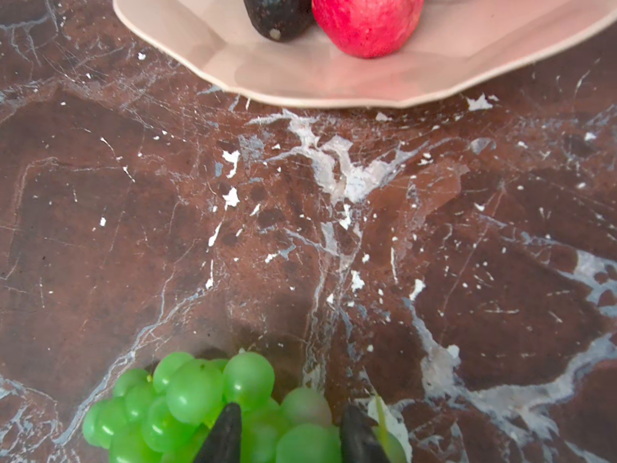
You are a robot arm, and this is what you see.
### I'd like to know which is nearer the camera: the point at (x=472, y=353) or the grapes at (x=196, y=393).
the grapes at (x=196, y=393)

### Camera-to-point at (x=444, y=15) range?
184mm

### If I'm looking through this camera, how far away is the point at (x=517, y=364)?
147mm

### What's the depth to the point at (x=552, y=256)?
157mm

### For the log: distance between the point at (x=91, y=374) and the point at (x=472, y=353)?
193mm

